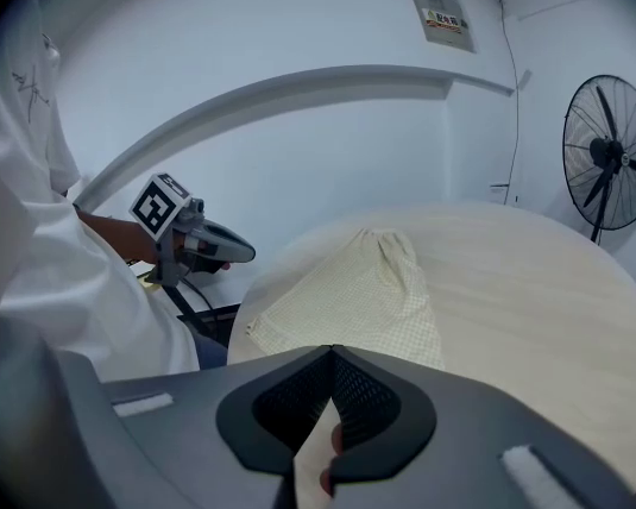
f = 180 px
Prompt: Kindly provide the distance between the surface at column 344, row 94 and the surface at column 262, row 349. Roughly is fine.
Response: 124 cm

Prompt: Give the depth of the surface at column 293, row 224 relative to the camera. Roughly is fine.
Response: 118 cm

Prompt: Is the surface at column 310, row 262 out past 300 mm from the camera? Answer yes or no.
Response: yes

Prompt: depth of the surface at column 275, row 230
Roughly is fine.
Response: 119 cm

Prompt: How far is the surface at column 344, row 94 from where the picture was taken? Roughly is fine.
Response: 84 cm

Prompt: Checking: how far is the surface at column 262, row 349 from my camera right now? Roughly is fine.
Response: 25 cm

